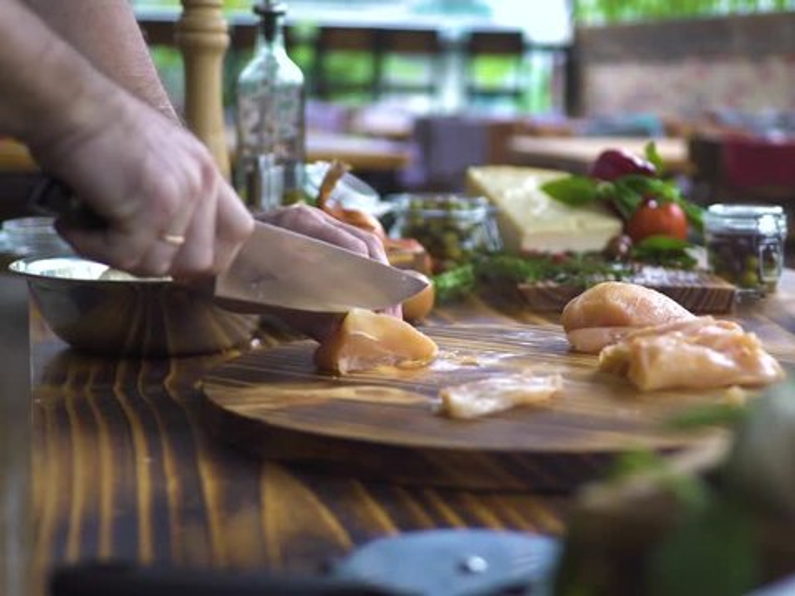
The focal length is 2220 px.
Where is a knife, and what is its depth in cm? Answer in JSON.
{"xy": [275, 267], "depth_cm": 147.1}
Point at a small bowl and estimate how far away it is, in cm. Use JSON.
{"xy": [128, 310], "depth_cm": 161.0}
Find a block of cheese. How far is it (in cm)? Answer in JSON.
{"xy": [540, 212], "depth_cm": 220.0}
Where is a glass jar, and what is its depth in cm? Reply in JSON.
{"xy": [448, 225], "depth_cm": 210.6}
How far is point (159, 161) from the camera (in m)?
1.28
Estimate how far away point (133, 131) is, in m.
1.28
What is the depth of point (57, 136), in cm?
127.6
